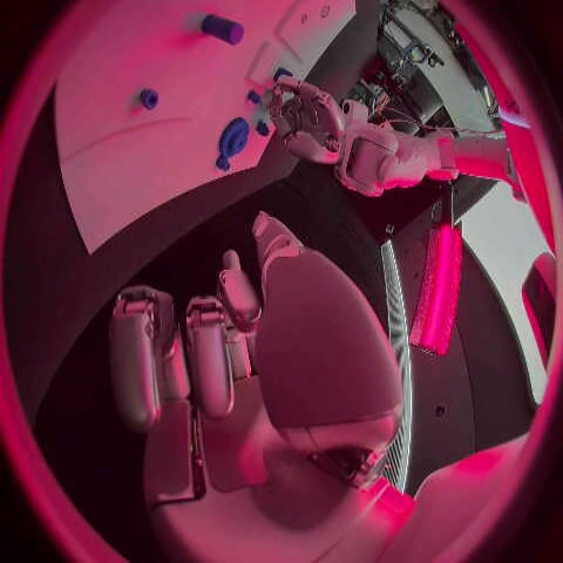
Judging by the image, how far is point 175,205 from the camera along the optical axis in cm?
23.3

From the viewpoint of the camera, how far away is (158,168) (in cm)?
14.8

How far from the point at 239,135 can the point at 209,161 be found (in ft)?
0.206

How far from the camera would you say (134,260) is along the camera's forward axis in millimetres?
215

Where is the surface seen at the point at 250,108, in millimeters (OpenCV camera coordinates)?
(-45, -233, 204)

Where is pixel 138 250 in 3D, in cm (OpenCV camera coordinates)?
(-24.0, -4.3, 21.2)

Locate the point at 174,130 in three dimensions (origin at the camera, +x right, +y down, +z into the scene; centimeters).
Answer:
(-12.0, -14.1, 12.9)

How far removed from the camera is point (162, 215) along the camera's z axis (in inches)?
8.57

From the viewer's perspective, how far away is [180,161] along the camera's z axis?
0.173 m

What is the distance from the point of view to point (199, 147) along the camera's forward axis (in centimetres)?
18.6

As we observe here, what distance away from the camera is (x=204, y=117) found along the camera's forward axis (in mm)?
152

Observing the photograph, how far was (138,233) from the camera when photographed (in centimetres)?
18.9

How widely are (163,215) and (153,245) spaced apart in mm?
60

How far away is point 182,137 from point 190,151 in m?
0.030

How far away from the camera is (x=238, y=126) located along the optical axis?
204 mm
